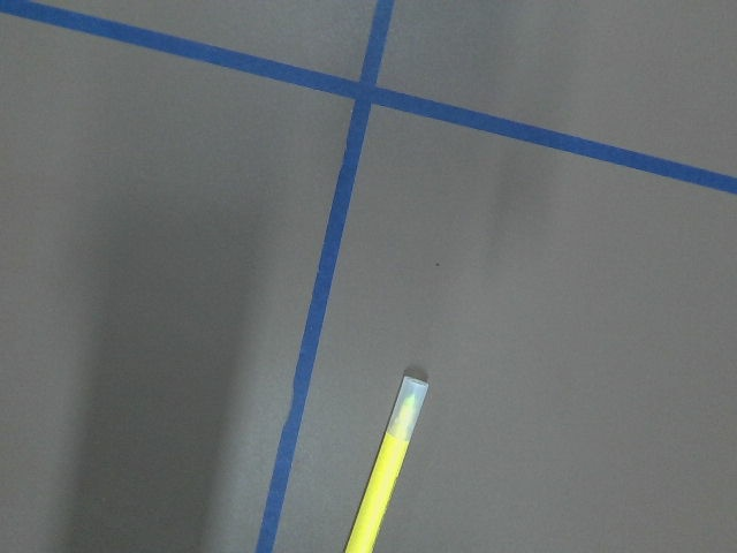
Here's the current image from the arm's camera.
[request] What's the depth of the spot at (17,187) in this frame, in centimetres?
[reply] About 30.8 cm.
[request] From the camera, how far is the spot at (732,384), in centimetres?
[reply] It's about 34.6 cm away.
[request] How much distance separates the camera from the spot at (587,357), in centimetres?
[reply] 33.8 cm from the camera.
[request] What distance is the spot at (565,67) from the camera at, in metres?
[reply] I'd say 0.327 m.
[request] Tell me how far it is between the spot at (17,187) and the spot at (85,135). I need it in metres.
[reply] The distance is about 0.050 m.
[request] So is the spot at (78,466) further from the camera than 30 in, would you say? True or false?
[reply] False
